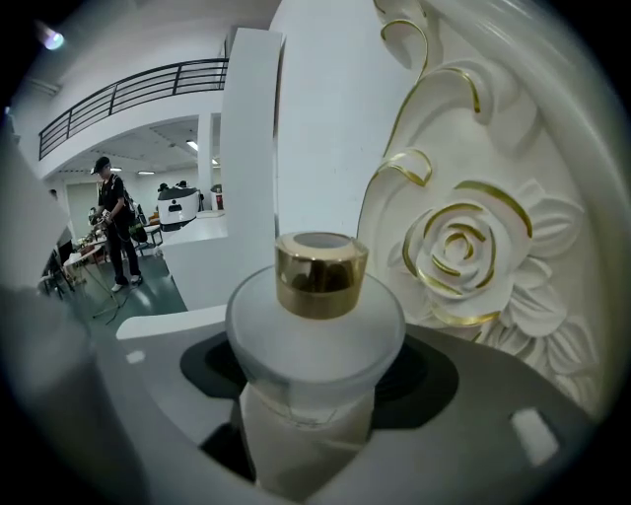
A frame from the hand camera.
What's farther from the viewpoint: pixel [302, 160] or pixel [271, 225]?
Ranking pixel [302, 160] and pixel [271, 225] by depth, the farther comes out as pixel [271, 225].

Of pixel [201, 144] and pixel [245, 245], which is a longer way from the camera?
Measured from the camera, the farther of pixel [201, 144] and pixel [245, 245] is pixel [201, 144].

distance pixel [237, 231] and pixel [245, 245]
The straight-line distance between pixel [237, 231] and pixel [245, 245] is 95mm.

quick q: pixel [228, 262] under 590mm from the cam? Answer yes or no.
no

If I drew a straight line from pixel [201, 144] to pixel [231, 269], how long would it be?
The distance separating pixel [201, 144] and pixel [231, 269] is roughly 3184mm.

What is the depth value of pixel [237, 231]?
The z-distance from the camera to pixel [237, 231] is 788mm.

